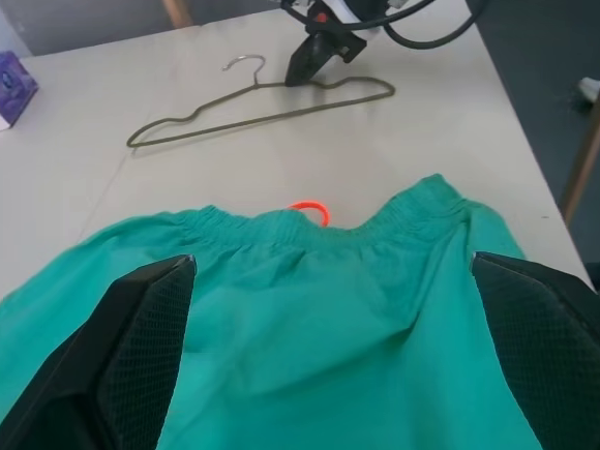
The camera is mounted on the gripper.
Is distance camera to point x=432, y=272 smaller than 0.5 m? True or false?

True

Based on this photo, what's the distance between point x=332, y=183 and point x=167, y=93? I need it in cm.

Approx. 28.5 cm

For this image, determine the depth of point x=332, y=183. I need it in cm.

Approx. 33.0 cm

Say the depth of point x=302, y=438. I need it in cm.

Approx. 19.4 cm

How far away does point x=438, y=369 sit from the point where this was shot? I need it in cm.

Approx. 19.3 cm

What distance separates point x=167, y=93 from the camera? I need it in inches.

Approx. 19.7 in

